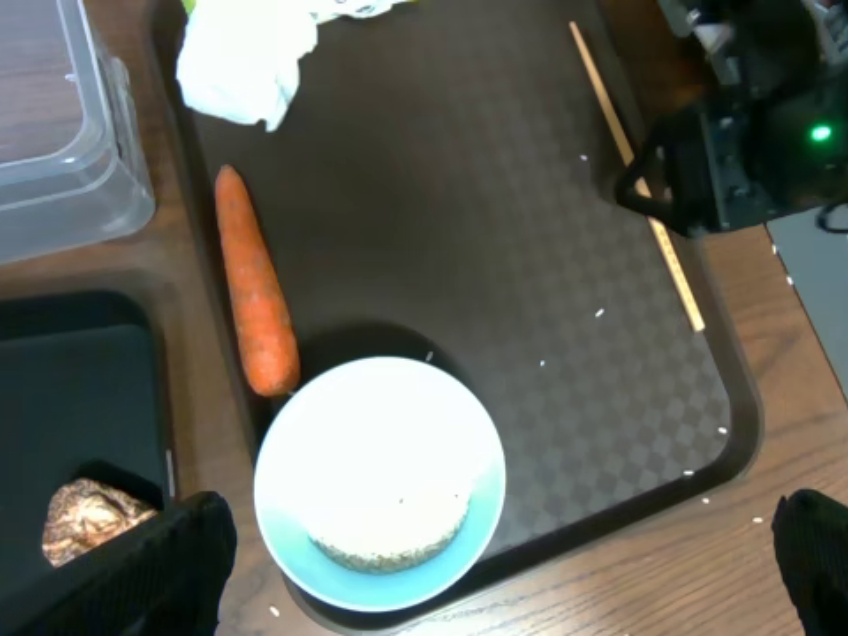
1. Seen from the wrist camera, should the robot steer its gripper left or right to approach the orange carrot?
Left.
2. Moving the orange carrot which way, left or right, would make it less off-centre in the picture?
Right.
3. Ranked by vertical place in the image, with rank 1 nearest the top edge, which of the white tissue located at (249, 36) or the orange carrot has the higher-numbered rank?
The orange carrot.
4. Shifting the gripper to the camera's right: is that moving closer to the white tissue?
No.
